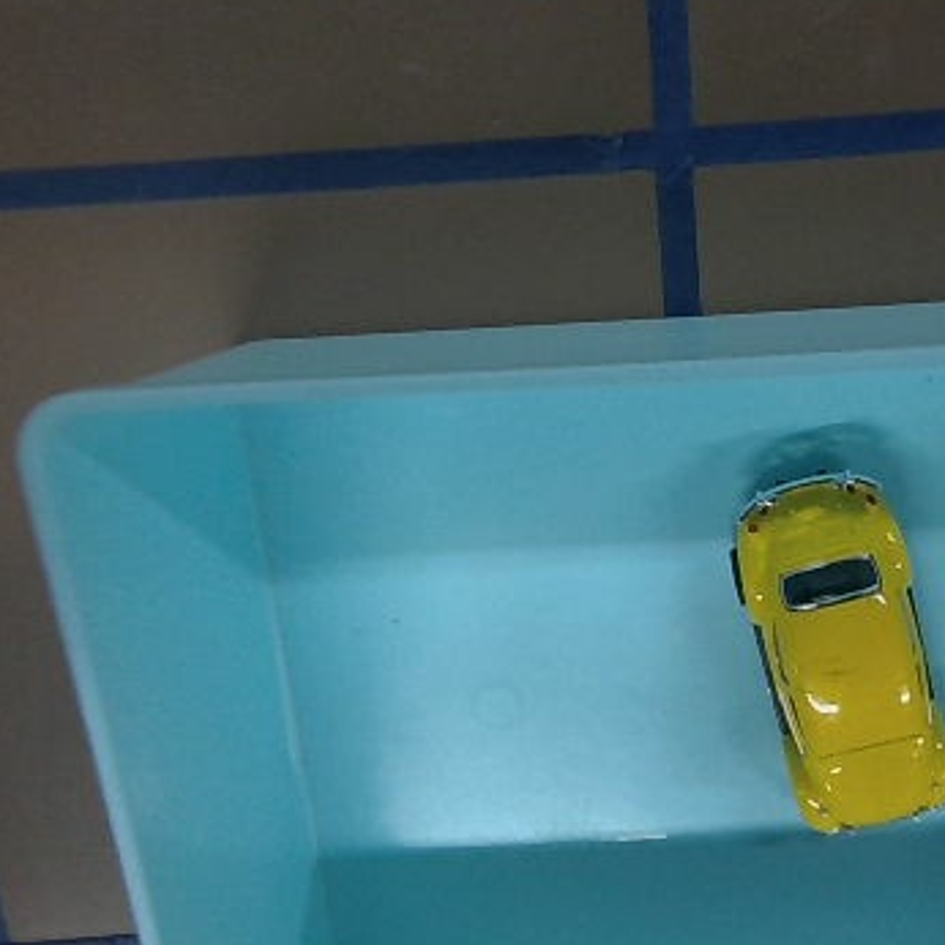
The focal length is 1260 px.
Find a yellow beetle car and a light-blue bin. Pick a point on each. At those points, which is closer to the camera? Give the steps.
Yellow beetle car: pixel (817, 561), depth ≈ 33.1 cm
Light-blue bin: pixel (411, 645), depth ≈ 37.3 cm
Compare the depths: 33.1 < 37.3
Answer: yellow beetle car
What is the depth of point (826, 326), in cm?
29.8
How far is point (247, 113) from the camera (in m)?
0.330
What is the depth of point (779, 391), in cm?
34.6
